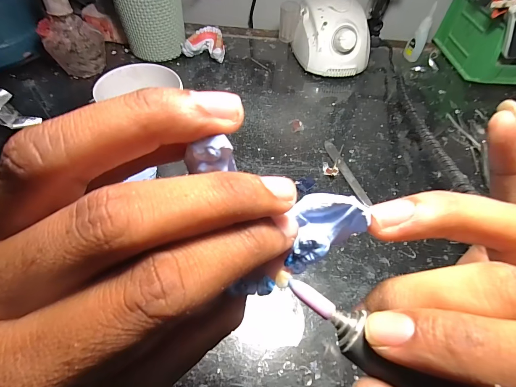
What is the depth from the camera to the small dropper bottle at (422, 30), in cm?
46.9
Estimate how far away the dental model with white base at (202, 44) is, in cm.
45.6
